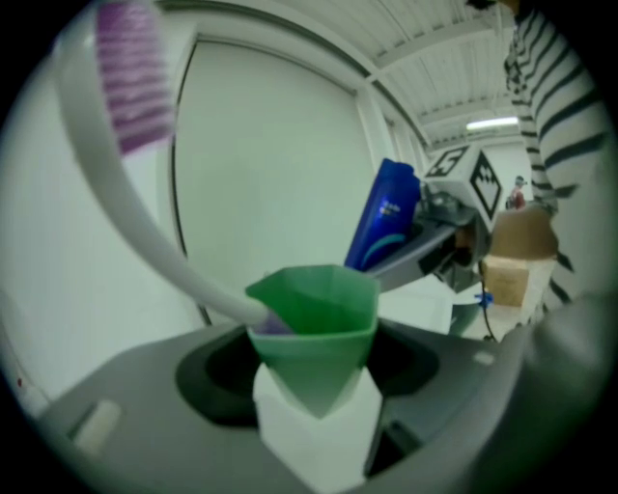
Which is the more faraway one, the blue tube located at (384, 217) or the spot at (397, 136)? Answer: spot at (397, 136)
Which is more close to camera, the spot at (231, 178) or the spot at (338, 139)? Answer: spot at (231, 178)
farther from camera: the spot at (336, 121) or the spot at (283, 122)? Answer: spot at (336, 121)
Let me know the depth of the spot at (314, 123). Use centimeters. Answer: 82.2
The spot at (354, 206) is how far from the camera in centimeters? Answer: 105.5
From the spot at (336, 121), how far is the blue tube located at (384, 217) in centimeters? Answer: 132.9
